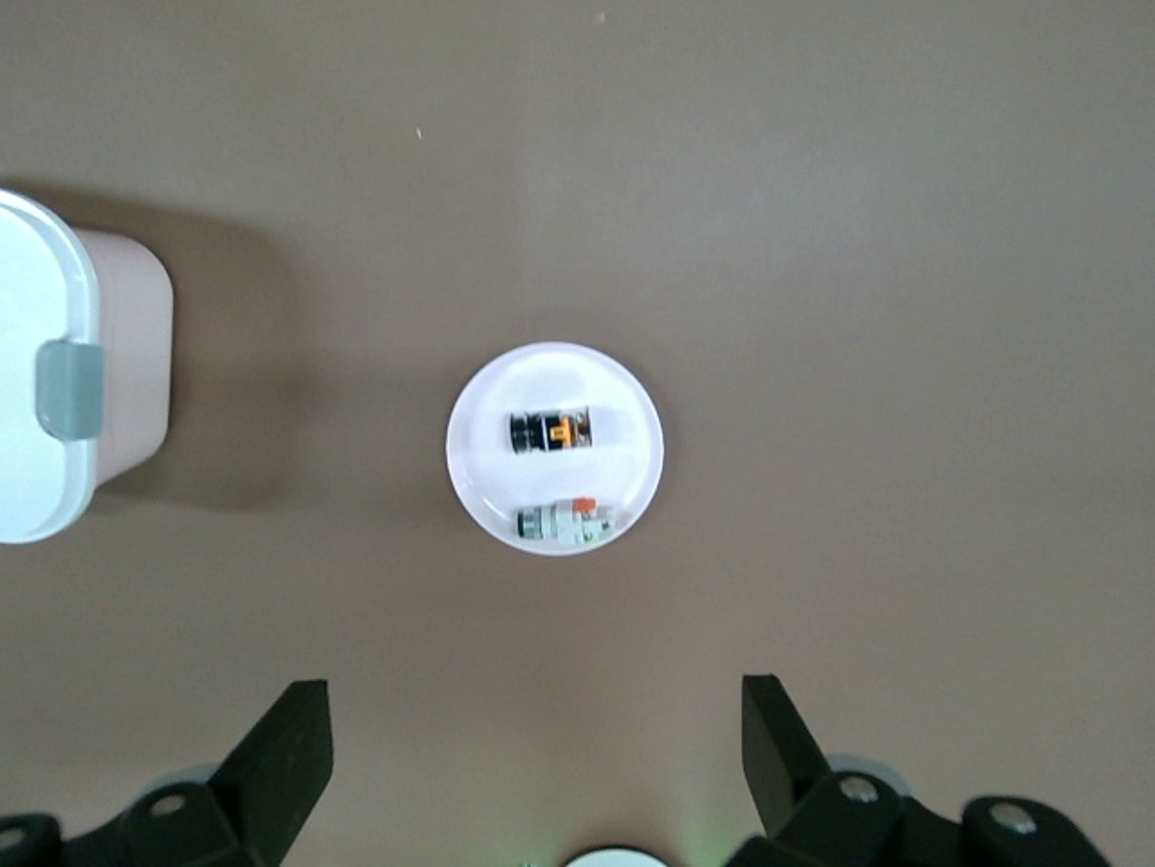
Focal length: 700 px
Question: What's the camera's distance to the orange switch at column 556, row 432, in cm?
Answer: 57.2 cm

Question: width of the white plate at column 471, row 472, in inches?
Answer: 7.3 in

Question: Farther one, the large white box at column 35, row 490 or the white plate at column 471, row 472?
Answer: the white plate

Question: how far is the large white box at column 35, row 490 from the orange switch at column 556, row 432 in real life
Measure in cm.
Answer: 36.5 cm

